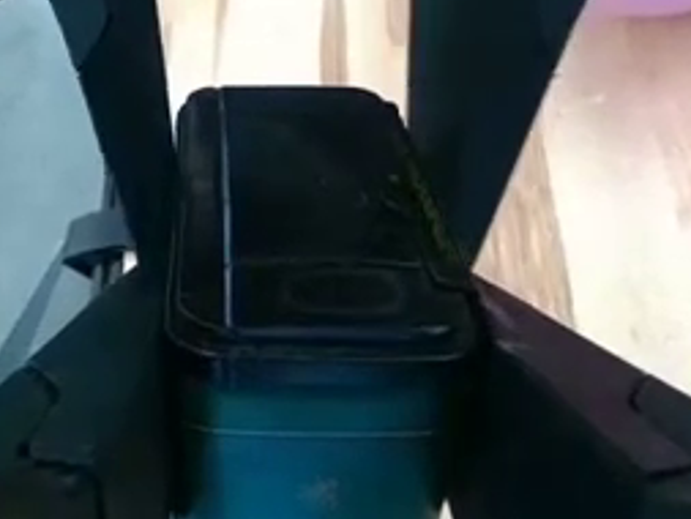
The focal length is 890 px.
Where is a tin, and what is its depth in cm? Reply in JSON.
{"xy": [320, 334], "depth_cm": 8.2}
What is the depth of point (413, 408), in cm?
8.2
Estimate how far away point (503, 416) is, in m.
0.08
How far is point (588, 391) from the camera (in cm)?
7.0
